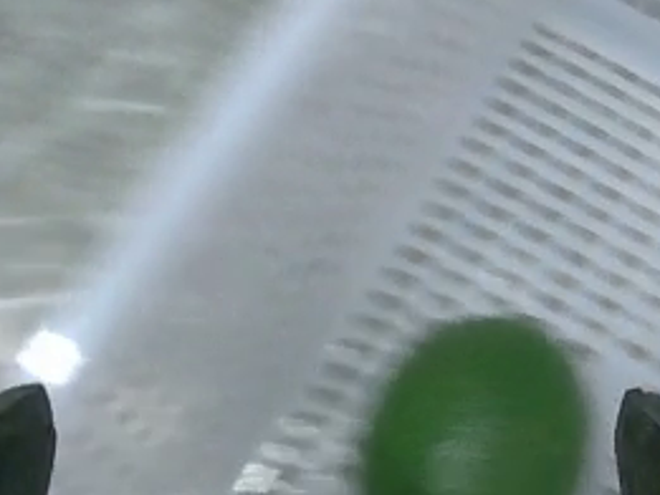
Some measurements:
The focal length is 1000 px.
[INFO] blurred green fruit pixel: 471,463
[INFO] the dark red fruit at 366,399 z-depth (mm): dark red fruit not visible
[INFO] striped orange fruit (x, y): not visible
